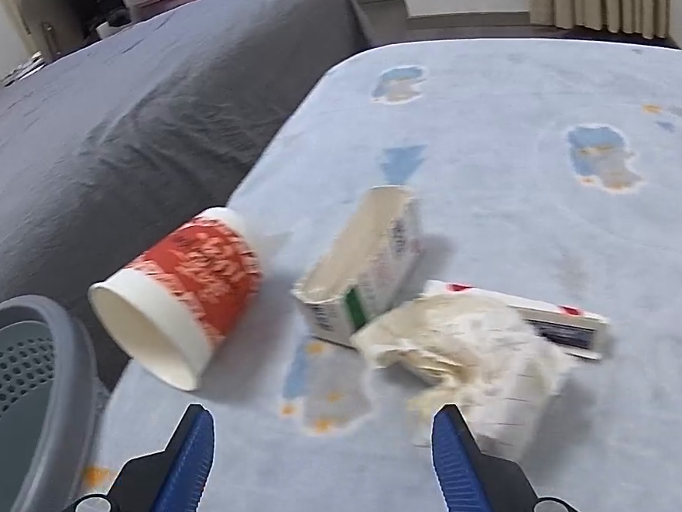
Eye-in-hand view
Prompt: Estimate the red-and-white paper cup's real width, not how big it looks in the image.
[A] 11.5cm
[B] 5.9cm
[C] 3.0cm
Response: [B] 5.9cm

